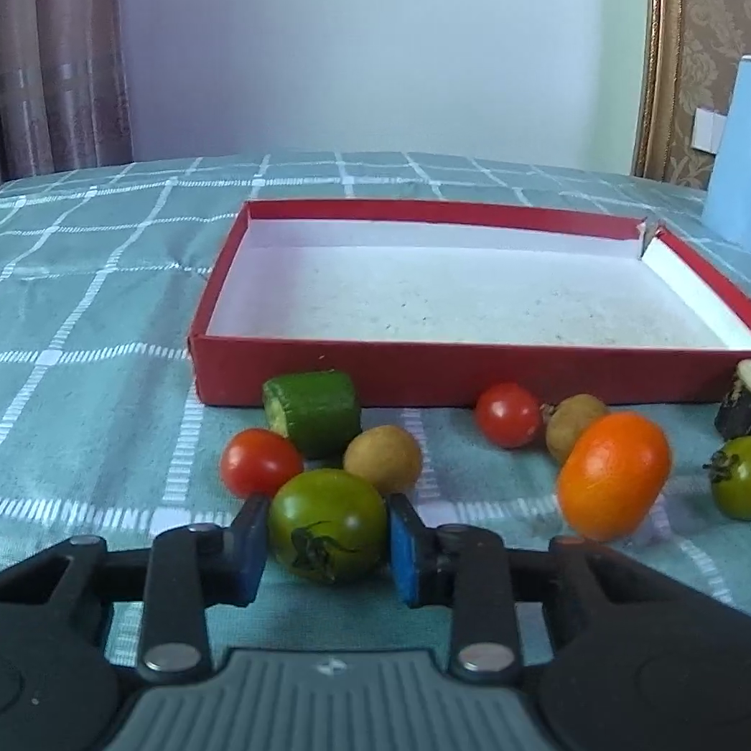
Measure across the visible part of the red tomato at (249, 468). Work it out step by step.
Real span ~ 2.5 cm
Opposite edges: (227, 488), (285, 439)
Apparent span = sqrt((285 - 227)**2 + (488 - 439)**2) = 76 px
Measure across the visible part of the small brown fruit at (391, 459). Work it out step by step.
Real span ~ 2.5 cm
Opposite edges: (355, 437), (419, 477)
Apparent span = sqrt((419 - 355)**2 + (477 - 437)**2) = 75 px
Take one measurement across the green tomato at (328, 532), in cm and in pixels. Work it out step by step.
Real span ~ 3.1 cm
Opposite edges: (321, 468), (334, 582)
Apparent span = sqrt((334 - 321)**2 + (582 - 468)**2) = 115 px
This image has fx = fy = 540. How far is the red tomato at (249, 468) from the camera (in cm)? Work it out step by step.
Distance = focal length * real span / apparent span = 540 * 2.5 / 76 = 17.8 cm
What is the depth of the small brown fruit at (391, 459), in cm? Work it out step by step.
Distance = focal length * real span / apparent span = 540 * 2.5 / 75 = 18.0 cm
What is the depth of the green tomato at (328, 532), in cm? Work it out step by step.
Distance = focal length * real span / apparent span = 540 * 3.1 / 115 = 14.6 cm
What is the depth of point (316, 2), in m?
0.969
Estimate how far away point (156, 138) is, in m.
1.212
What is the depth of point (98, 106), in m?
1.133
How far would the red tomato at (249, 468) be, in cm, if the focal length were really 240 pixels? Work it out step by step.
Distance = focal length * real span / apparent span = 240 * 2.5 / 76 = 7.9 cm
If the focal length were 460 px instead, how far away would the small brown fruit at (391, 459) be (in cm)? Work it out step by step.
Distance = focal length * real span / apparent span = 460 * 2.5 / 75 = 15.3 cm
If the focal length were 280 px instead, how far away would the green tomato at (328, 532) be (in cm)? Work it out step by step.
Distance = focal length * real span / apparent span = 280 * 3.1 / 115 = 7.5 cm
